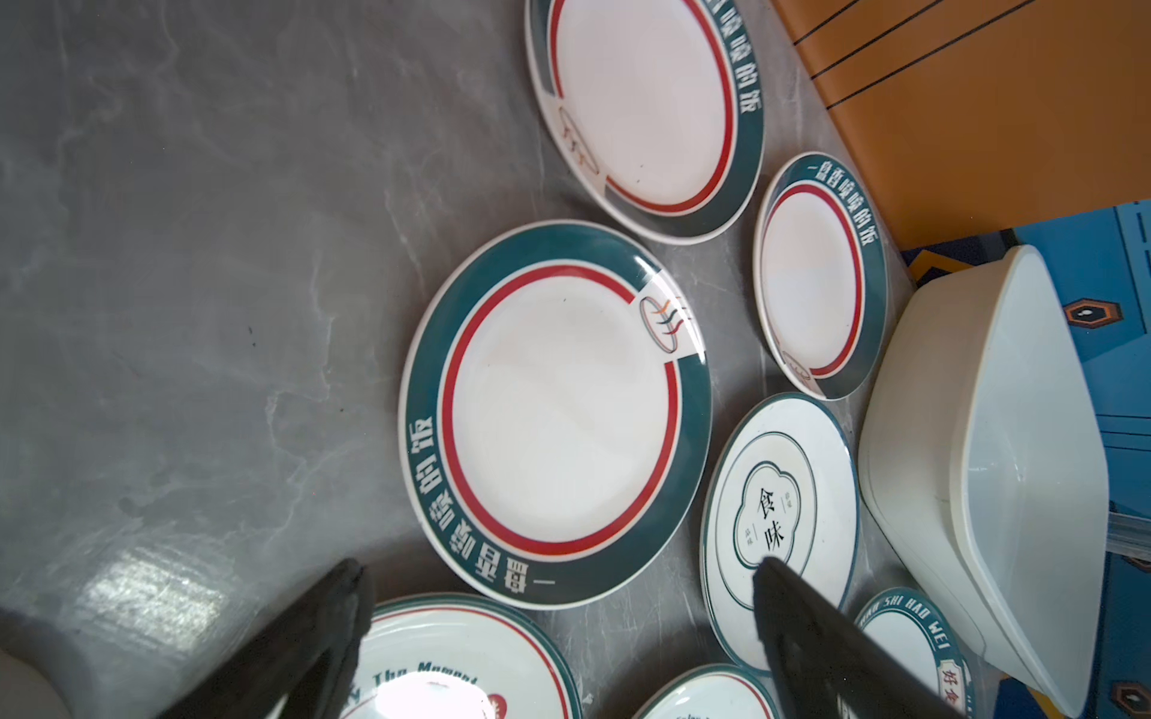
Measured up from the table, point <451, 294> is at 2.3 cm.
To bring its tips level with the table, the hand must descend 13.4 cm.
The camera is 21.8 cm above the table.
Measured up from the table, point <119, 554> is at 0.0 cm.
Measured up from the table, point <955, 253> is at 3.2 cm.
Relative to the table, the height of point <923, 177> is 3.3 cm.
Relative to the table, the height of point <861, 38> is 3.2 cm.
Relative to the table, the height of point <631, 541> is 1.5 cm.
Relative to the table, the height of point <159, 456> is 0.0 cm.
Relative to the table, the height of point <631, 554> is 1.9 cm.
